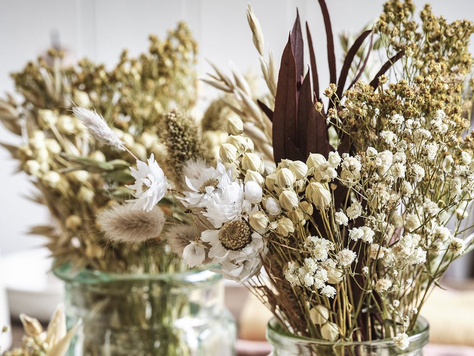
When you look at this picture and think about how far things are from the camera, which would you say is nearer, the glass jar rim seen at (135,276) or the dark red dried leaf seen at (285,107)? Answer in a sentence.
Of the glass jar rim seen at (135,276) and the dark red dried leaf seen at (285,107), the shallower in depth is the dark red dried leaf.
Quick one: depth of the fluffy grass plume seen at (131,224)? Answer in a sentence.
Seen from the camera, the fluffy grass plume seen at (131,224) lies at a depth of 39.7 cm.
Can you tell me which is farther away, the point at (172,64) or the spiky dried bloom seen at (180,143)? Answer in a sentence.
Measured from the camera, the farther of the point at (172,64) and the spiky dried bloom seen at (180,143) is the point at (172,64).
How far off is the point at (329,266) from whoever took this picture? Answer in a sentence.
Looking through the camera, the point at (329,266) is about 36.6 cm away.
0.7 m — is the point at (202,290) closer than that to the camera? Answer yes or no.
Yes.
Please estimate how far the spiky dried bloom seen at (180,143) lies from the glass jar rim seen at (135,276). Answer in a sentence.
The vector from the spiky dried bloom seen at (180,143) to the glass jar rim seen at (135,276) has a length of 11.9 cm.
